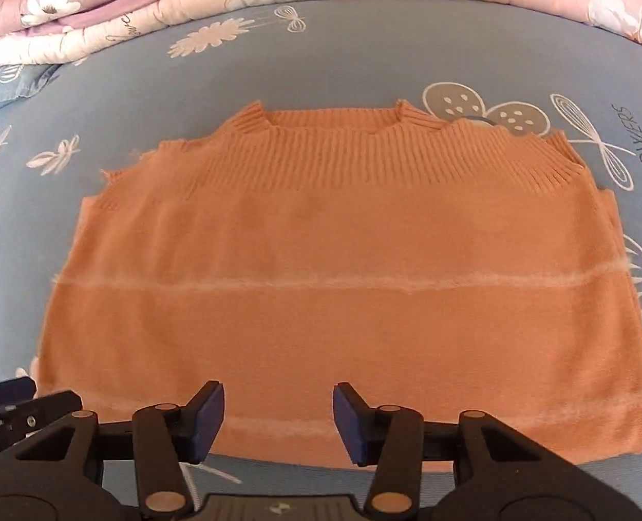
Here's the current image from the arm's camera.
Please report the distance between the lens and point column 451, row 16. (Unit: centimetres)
Point column 451, row 16 sits about 47.3 centimetres away.
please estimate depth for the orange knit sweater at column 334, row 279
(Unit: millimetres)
That's 243 millimetres.
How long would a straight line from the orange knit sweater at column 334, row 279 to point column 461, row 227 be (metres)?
Close to 0.095 metres.
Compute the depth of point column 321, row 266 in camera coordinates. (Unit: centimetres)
I'd say 24.8 centimetres.
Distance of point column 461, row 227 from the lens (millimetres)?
Roughly 249 millimetres from the viewpoint.
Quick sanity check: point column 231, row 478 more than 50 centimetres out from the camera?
no
